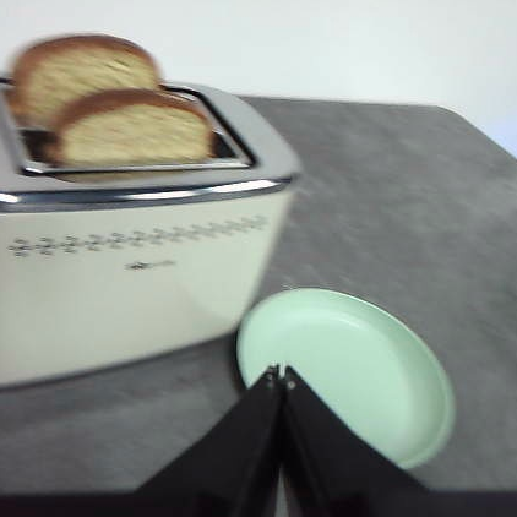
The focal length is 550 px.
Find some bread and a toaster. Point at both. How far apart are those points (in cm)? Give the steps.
Bread: pixel (59, 70), depth ~ 36.8 cm
Toaster: pixel (56, 271), depth ~ 34.2 cm
Difference across the image ~ 13.3 cm
Depth difference = 36.8 - 34.2 = 2.6 cm
Straight-line distance = sqrt(difference across the image**2 + depth difference**2) = sqrt(13.3**2 + 2.6**2) = 13.6 cm
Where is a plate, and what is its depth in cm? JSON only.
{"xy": [364, 363], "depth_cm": 53.1}
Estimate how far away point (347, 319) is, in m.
0.567
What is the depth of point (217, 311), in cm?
45.4
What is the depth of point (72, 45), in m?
0.370
